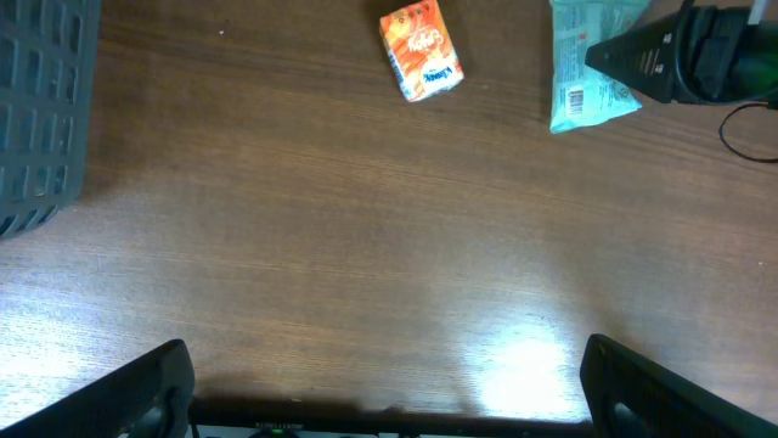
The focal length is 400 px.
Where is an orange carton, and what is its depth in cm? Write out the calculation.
Position in the image: (415, 32)
Endpoints: (390, 61), (450, 39)
Span in the image = √((450 - 390)² + (61 - 39)²) = 64 px
Real span ≈ 5.5 cm
Distance = focal length × real span / span in the image = 400 × 5.5 / 64 = 34.4 cm
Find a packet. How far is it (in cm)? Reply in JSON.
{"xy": [592, 99], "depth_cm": 36.5}
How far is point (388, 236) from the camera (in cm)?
38.8
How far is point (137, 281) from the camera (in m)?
0.357
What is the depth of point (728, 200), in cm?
44.4
